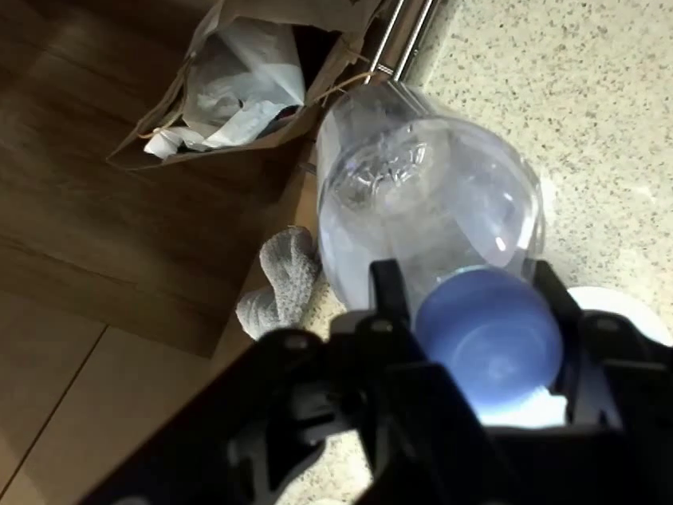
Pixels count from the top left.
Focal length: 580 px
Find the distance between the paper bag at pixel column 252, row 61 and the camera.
86.1 centimetres
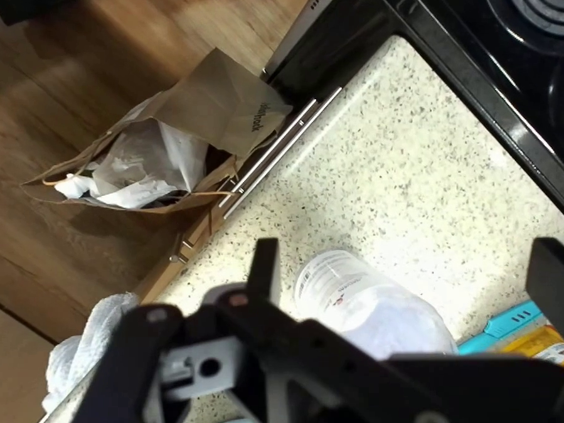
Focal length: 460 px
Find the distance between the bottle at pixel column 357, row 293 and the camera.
31.5 centimetres
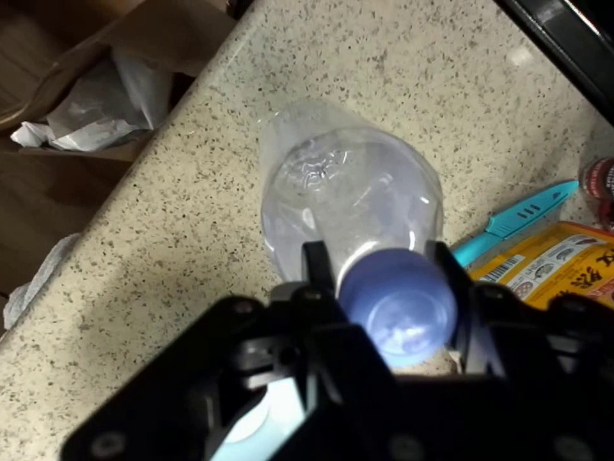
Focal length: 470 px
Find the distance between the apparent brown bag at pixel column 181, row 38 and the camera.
74.1 centimetres
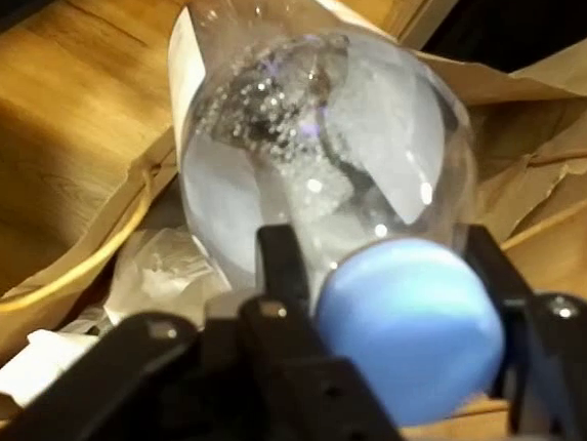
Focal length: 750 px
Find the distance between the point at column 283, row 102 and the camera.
18.3 centimetres
